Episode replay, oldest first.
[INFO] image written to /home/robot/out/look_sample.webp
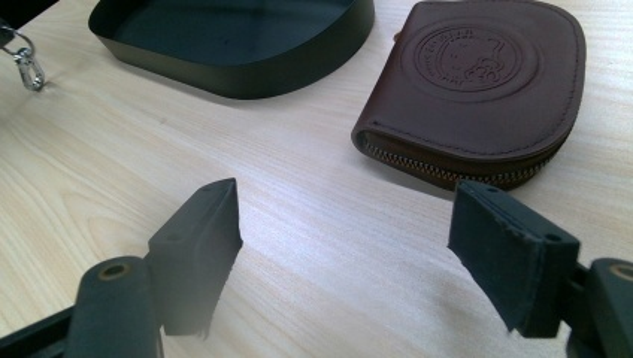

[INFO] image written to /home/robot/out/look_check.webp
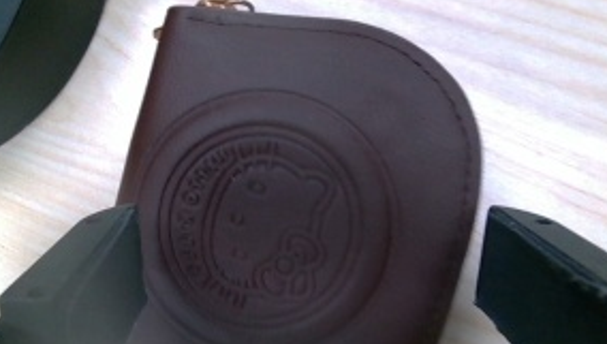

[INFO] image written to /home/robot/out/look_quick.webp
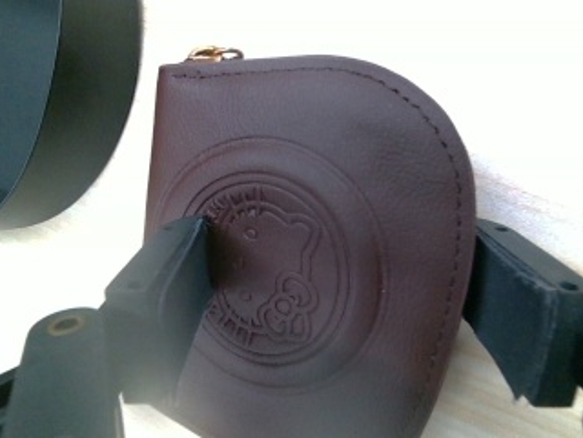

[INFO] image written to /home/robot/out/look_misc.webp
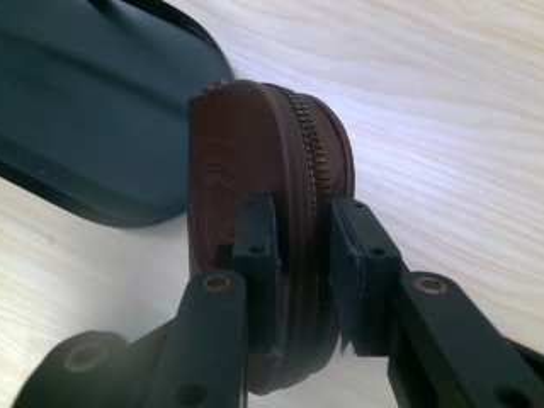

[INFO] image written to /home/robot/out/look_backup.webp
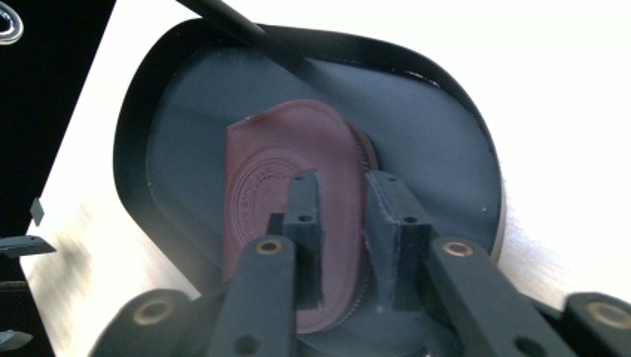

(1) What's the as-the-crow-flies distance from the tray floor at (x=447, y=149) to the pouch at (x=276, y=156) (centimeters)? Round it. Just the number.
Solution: 8
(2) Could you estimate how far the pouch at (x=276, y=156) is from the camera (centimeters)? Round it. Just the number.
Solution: 16
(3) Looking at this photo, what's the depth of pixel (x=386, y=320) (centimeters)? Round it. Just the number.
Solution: 15
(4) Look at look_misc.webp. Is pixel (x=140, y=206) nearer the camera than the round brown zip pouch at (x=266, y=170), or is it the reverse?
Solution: round brown zip pouch at (x=266, y=170)
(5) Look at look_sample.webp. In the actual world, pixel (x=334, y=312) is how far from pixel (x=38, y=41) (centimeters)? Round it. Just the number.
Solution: 48
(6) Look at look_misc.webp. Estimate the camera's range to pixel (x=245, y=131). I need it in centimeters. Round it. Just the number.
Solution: 12
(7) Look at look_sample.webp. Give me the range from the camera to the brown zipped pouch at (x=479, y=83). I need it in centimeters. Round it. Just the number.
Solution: 14
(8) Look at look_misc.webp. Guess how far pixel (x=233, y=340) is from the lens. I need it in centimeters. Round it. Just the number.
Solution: 6
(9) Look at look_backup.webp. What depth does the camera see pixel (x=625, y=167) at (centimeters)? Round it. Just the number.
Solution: 11
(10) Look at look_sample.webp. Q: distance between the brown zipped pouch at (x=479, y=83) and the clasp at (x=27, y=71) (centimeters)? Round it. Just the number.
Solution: 39
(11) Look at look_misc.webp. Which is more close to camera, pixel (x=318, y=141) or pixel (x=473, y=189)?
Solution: pixel (x=318, y=141)
